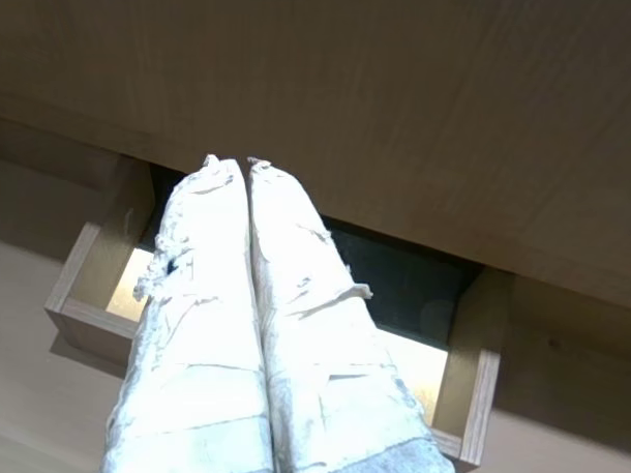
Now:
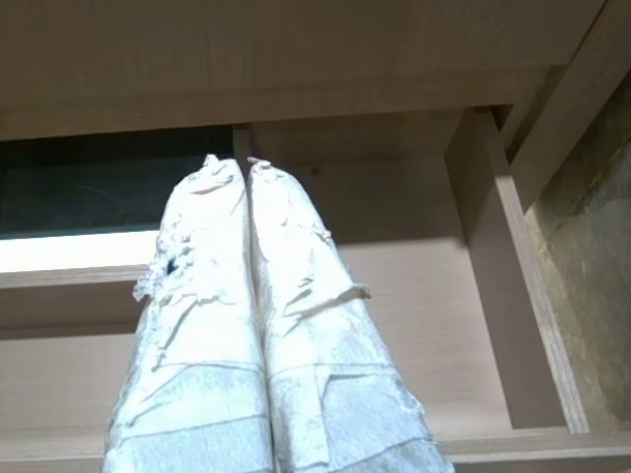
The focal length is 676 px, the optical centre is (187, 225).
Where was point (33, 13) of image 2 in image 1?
[372, 112]
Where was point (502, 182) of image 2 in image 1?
out of view
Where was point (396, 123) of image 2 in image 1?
out of view
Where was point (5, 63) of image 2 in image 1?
[307, 141]
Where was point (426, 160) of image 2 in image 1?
out of view
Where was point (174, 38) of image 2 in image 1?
[511, 187]
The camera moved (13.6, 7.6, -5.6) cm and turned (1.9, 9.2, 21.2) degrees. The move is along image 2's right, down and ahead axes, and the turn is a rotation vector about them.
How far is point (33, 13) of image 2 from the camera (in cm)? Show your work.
Match in image 1: (372, 112)
Lens distortion: small
Corrected for the turn = (372, 112) rotated by (-1.9, -9.2, -21.2) degrees = (214, 99)
Parallax in x = 214 - 33 = 181 px
Pixels from centre = 214 - 187 = 27 px
Depth = (focal length · move right - pixels from centre · move ahead) / parallax = (676 · 13.6 - 27 · (-5.6)) / 181 = (9193.6 - (-151.2)) / 181 = 9344.8 / 181 = 51.6 cm
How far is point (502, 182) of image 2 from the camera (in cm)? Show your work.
Match in image 1: out of view, so can't triangulate
Depth ≈ 66.4 cm
